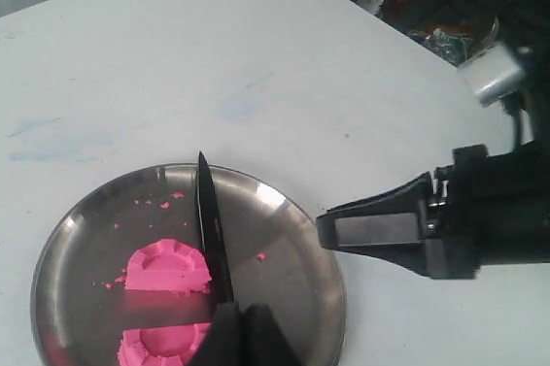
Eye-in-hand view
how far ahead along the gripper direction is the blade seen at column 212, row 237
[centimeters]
31.2cm

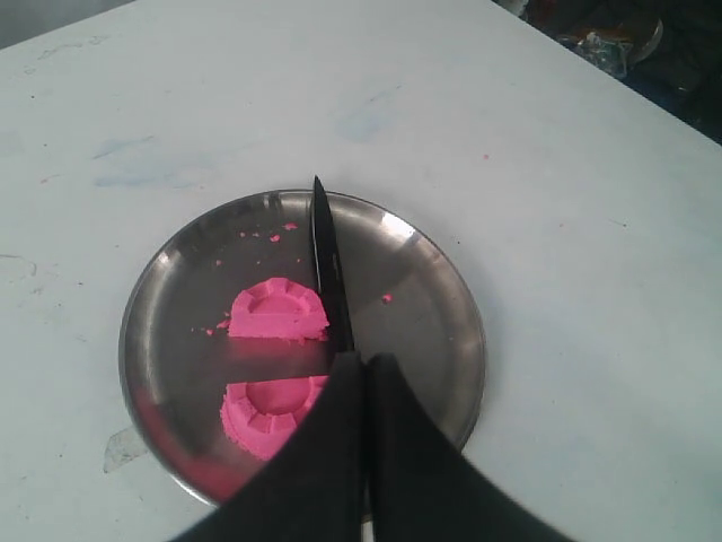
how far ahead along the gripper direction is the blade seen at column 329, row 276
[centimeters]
31.1cm

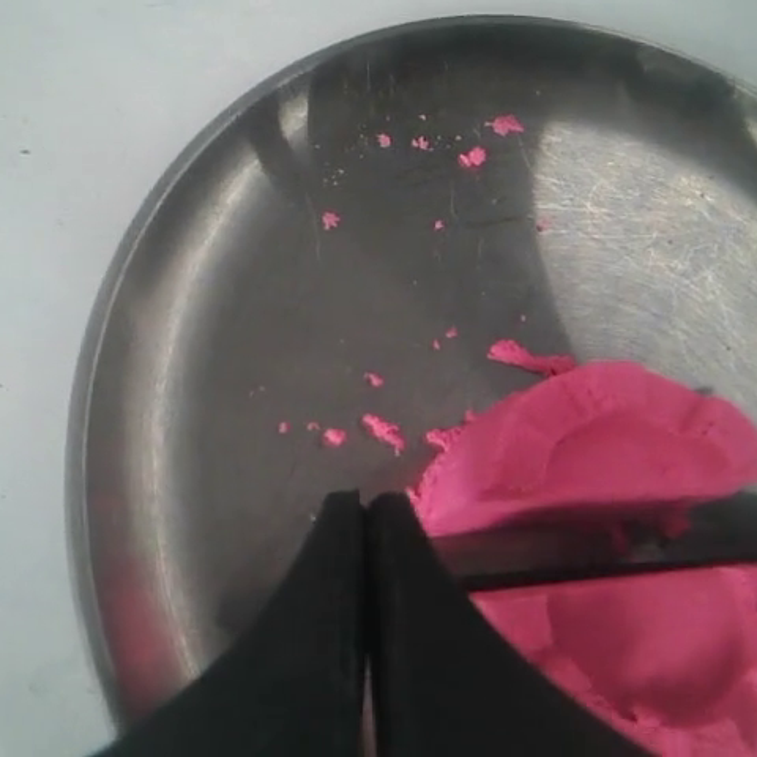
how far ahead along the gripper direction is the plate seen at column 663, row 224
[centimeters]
13.4cm

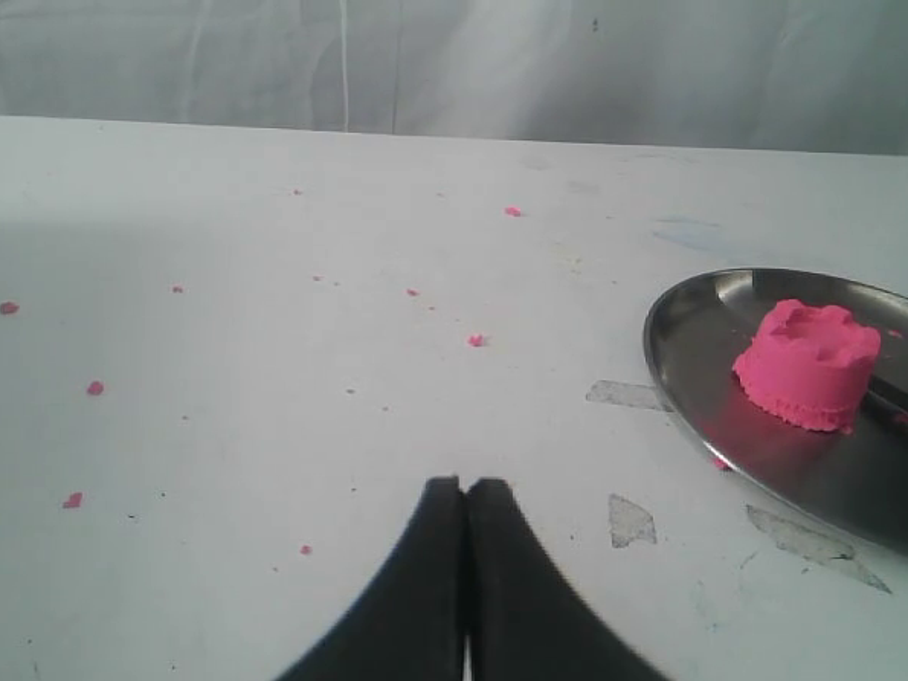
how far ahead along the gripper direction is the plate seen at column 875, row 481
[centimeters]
23.1cm

